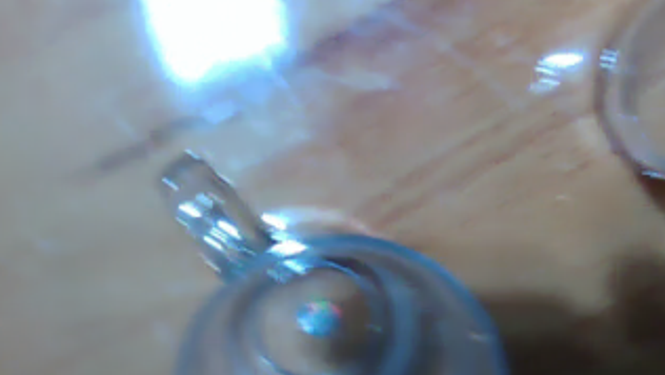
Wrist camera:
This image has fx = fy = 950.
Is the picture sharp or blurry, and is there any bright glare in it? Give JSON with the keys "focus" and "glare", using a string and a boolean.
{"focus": "blurry", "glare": true}

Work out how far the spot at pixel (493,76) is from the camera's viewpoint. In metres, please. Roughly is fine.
0.39 m

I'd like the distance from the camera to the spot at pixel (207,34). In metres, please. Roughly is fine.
0.38 m

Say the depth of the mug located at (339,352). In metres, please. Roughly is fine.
0.39 m

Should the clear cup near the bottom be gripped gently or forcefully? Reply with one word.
Gently

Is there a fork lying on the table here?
No, there is no fork in view.

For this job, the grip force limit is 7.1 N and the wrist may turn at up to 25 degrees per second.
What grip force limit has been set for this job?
7.1 N

